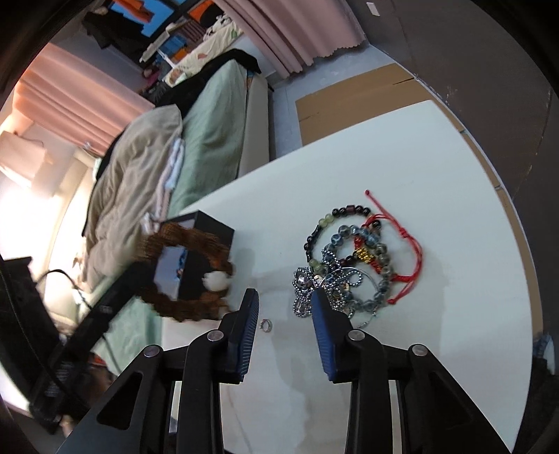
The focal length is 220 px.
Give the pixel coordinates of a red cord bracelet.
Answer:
(405, 244)

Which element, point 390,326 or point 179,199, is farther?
point 179,199

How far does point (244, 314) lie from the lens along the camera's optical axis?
0.306ft

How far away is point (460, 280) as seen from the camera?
0.11 metres

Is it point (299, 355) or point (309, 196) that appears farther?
point (309, 196)

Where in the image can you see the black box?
(209, 230)

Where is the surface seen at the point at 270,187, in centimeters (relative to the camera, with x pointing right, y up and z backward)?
(-1.4, 6.5, -25.9)

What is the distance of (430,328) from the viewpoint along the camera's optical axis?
116 millimetres

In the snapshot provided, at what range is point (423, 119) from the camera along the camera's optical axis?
16.3 centimetres

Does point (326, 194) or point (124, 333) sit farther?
point (124, 333)

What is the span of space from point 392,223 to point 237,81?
1004mm

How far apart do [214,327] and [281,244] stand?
0.13 m

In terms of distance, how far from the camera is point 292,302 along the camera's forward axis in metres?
0.19

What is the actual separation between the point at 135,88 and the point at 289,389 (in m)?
2.67

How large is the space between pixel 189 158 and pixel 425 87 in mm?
1028

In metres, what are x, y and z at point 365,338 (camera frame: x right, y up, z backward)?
(0.031, -0.036, -0.069)

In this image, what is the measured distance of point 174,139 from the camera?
55.7 centimetres

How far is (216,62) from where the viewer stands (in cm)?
83.3

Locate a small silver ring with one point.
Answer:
(267,326)

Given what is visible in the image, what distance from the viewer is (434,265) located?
0.13m

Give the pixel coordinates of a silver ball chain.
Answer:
(301,282)
